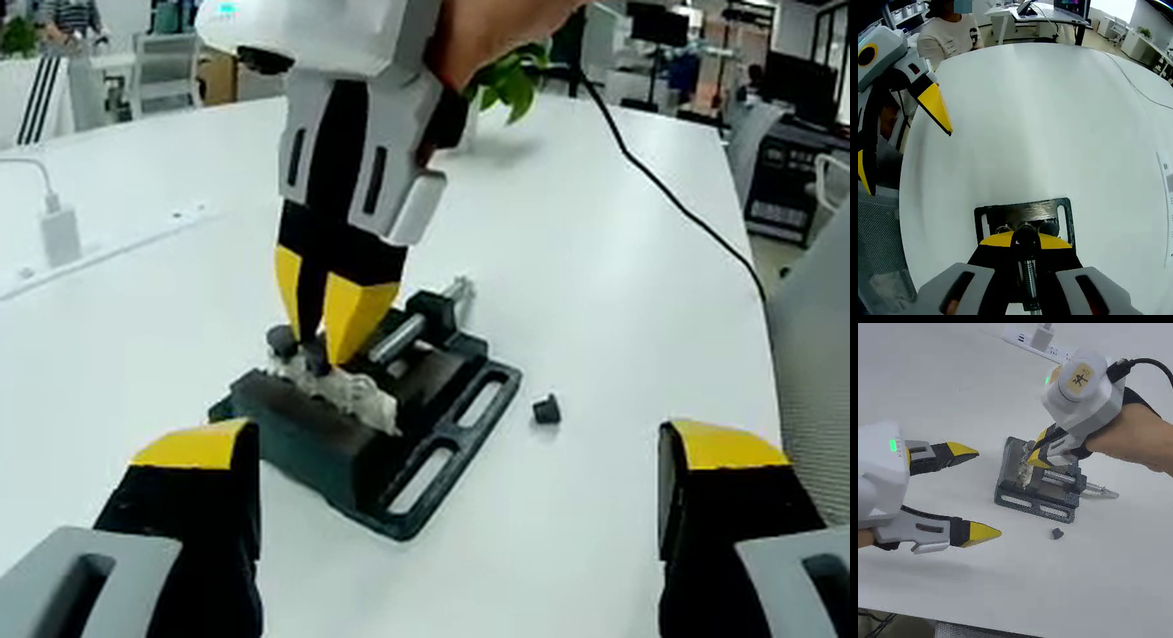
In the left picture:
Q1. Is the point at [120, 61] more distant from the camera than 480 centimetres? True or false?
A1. false

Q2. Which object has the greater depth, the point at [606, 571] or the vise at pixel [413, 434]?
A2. the vise at pixel [413, 434]

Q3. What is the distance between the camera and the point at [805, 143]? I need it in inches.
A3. 83.6 inches

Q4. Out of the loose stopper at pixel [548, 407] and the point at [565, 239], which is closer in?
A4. the loose stopper at pixel [548, 407]

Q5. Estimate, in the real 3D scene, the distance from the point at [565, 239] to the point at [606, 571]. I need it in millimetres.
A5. 421 millimetres

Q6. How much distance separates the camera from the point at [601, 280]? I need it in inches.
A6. 18.9 inches

